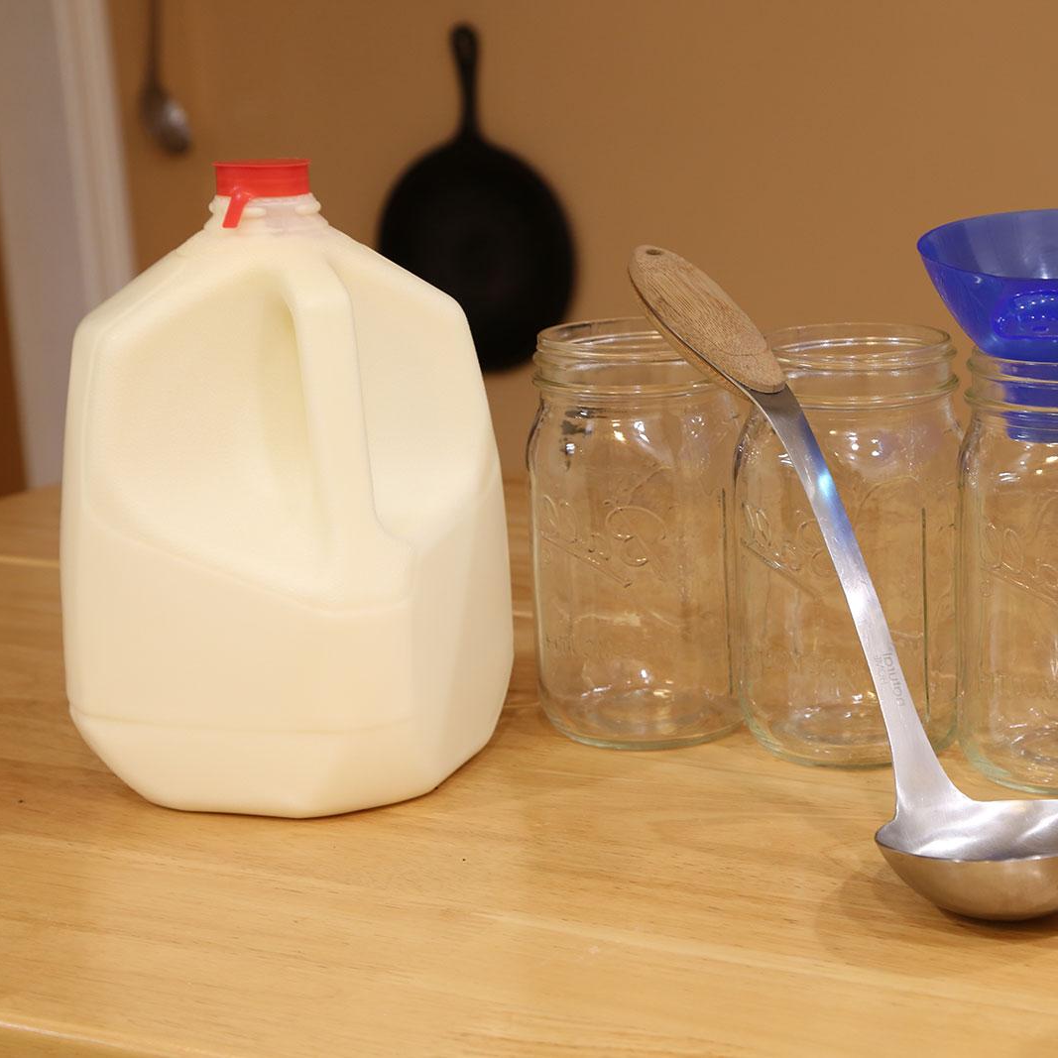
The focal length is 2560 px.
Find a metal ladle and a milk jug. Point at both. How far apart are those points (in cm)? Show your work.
Metal ladle: pixel (925, 798), depth ≈ 93.7 cm
Milk jug: pixel (281, 523), depth ≈ 97.5 cm
Gap across the image ≈ 26.3 cm
Depth gap = 97.5 - 93.7 = 3.8 cm
Straight-line distance = √(gap across the image² + depth gap²) = √(26.3² + 3.8²) = 26.6 cm
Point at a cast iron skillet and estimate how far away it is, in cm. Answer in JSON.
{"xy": [483, 230], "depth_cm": 235.4}
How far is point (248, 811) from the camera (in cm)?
100.0
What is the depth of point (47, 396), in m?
2.603
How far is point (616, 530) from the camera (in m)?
1.087
